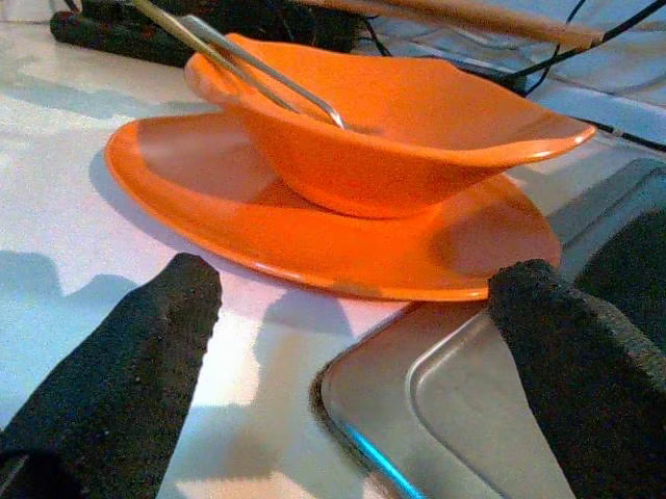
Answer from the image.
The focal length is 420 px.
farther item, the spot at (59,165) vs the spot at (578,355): The spot at (59,165).
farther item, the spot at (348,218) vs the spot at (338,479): The spot at (348,218).
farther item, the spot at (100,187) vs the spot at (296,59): The spot at (296,59).
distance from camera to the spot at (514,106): 24 cm.
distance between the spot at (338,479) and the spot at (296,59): 24 cm.
